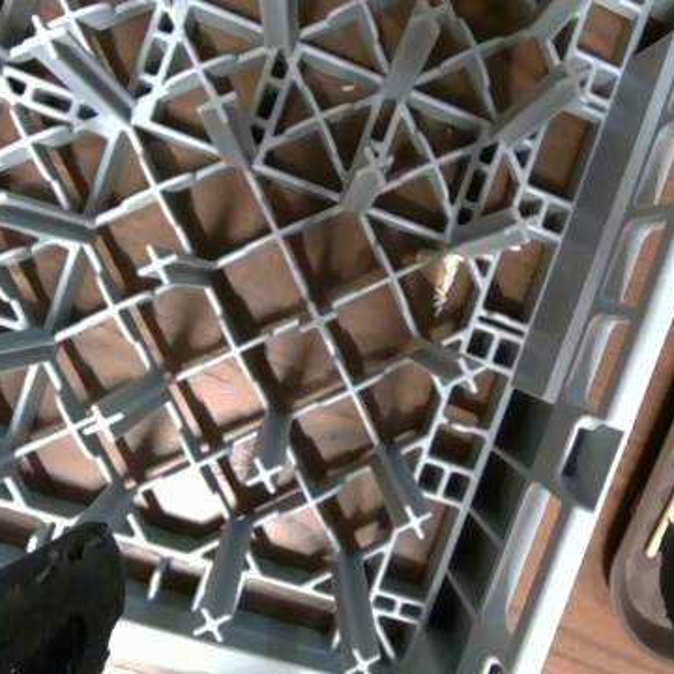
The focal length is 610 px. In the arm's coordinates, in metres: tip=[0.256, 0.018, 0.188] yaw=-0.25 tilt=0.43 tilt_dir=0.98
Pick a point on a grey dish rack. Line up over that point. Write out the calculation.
Grey dish rack: pixel (178, 630)
Where the gripper would land: (321, 385)
Error right in the picture ≈ -0.064 m
Error up in the picture ≈ -0.106 m
Picture right, in the arm's axes = (cos(yaw), sin(yaw)) = (cos(-0.25), sin(-0.25)) = (0.969, -0.247)
Picture up, in the arm's axes = (-sin(yaw), cos(yaw)) = (0.247, 0.969)
Move = error right × picture right + error up × picture up = -0.064 × (0.969, -0.247) + (-0.106) × (0.247, 0.969) = (-0.088, -0.087) m
New position = tip + move = (0.256, 0.018) + (-0.088, -0.087) = (0.168, -0.069) m
Distance to move = √((-0.088)² + (-0.087)²) = 0.124 m
Lined up before moving (within 0.02 m)? 0.124 ≥ 0.02, so no
